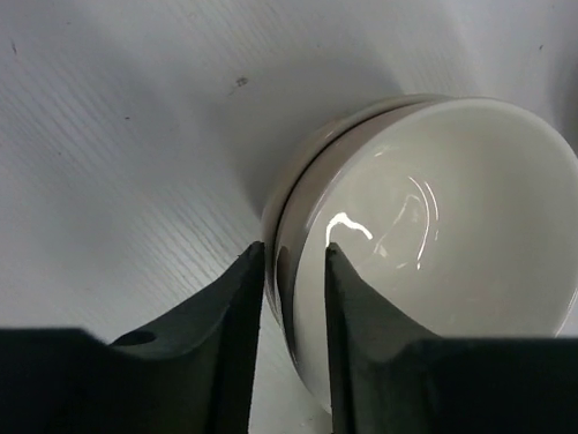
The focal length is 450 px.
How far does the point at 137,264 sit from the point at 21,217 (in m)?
0.051

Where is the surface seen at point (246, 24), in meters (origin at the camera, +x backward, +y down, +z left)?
(-0.188, -0.081, 0.018)

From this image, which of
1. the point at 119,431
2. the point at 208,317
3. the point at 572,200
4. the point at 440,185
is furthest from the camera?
the point at 440,185

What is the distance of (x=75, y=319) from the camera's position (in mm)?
212

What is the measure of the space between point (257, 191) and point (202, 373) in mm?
149

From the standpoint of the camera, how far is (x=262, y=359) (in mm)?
243

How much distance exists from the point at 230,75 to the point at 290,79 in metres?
0.027

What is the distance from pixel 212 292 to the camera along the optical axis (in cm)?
10.2

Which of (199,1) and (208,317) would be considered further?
(199,1)

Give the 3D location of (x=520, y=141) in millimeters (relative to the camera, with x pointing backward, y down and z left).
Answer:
(-144, -25, -77)

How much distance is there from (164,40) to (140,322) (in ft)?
0.423

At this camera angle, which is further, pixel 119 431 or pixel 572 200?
pixel 572 200

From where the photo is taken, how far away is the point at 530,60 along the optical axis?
223 mm

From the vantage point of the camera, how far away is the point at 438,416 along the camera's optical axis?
1.26 inches

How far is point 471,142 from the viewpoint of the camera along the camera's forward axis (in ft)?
0.518

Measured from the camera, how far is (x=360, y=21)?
19.8cm

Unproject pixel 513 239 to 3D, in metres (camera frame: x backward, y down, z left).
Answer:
(-0.169, 0.009, -0.087)

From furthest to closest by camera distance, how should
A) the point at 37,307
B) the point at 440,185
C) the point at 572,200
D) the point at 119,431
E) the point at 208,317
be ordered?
the point at 37,307
the point at 440,185
the point at 572,200
the point at 208,317
the point at 119,431

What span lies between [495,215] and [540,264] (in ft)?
0.080

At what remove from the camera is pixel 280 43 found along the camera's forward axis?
0.193m

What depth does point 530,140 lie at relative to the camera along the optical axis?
0.463 ft

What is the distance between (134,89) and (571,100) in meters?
0.226
